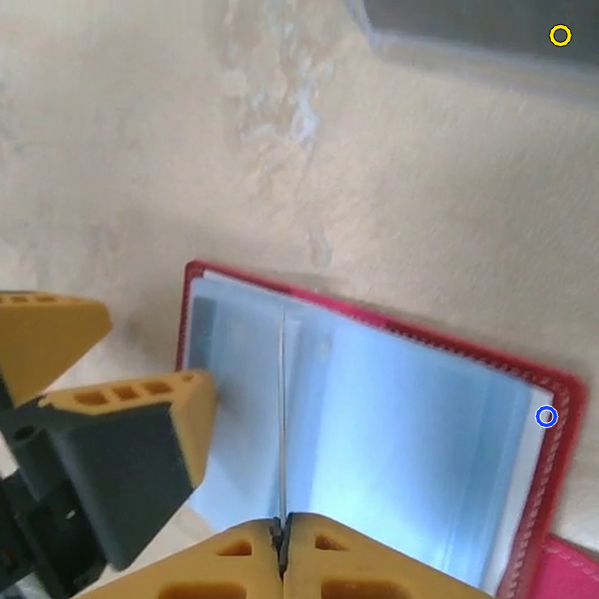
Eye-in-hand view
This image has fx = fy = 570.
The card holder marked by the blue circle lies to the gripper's right.
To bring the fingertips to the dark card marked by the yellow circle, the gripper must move 62 millimeters to the right, 77 millimeters up and 79 millimeters forward.
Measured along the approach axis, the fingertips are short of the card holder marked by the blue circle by 48 millimeters.
